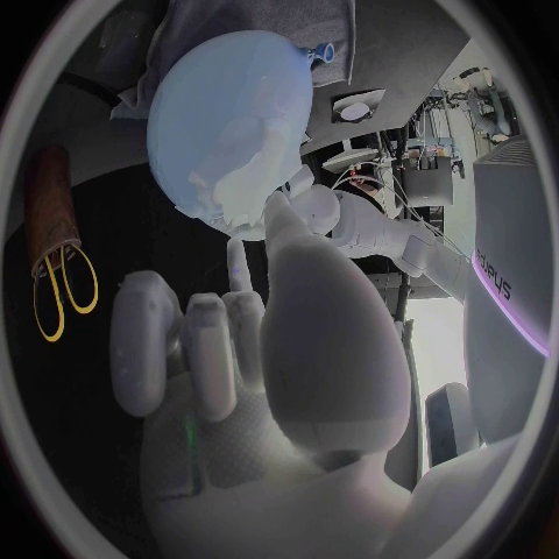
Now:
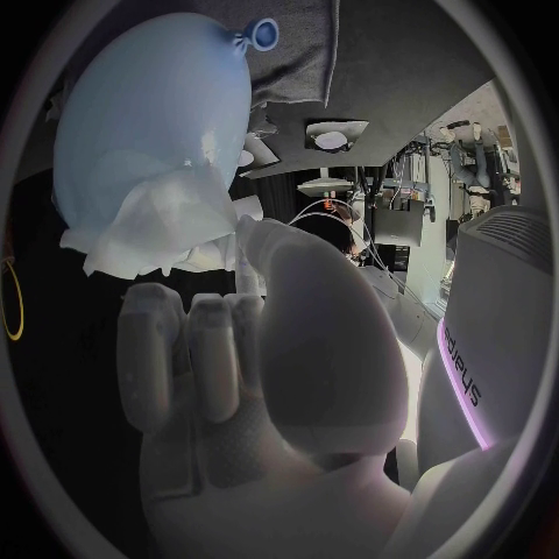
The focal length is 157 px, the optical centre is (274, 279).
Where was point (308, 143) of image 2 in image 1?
[334, 118]
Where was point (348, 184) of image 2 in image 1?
[373, 152]
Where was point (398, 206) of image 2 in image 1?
[426, 165]
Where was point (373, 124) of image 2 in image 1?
[389, 89]
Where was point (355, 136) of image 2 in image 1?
[376, 104]
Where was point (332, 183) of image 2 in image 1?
[356, 154]
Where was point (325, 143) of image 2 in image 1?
[350, 115]
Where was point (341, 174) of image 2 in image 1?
[364, 143]
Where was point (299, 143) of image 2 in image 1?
[327, 120]
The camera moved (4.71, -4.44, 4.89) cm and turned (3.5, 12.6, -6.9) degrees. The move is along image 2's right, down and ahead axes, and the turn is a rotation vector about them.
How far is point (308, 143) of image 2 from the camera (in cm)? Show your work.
In image 1: (334, 118)
Lens distortion: too large to triangulate
Depth ≈ 35.5 cm
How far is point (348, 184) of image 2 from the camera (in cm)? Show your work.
In image 1: (373, 152)
Lens distortion: too large to triangulate
Depth ≈ 127.7 cm
